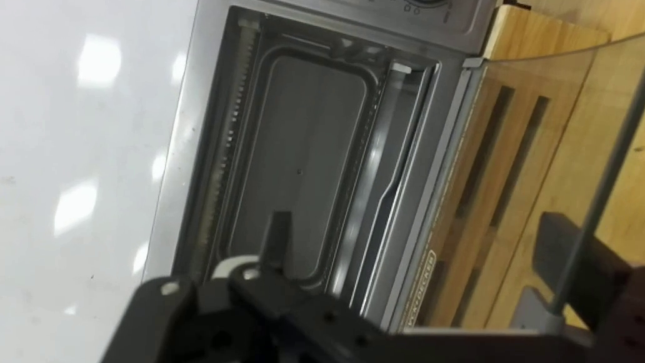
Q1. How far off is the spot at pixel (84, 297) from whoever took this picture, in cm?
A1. 64.3cm.

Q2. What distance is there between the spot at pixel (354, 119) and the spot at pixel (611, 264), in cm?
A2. 41.4cm.

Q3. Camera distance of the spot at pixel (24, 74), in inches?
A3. 22.8in.

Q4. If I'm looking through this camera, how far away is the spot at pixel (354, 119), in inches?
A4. 20.7in.

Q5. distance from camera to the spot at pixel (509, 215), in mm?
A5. 289mm.

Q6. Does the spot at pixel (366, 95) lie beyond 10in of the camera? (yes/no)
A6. Yes.

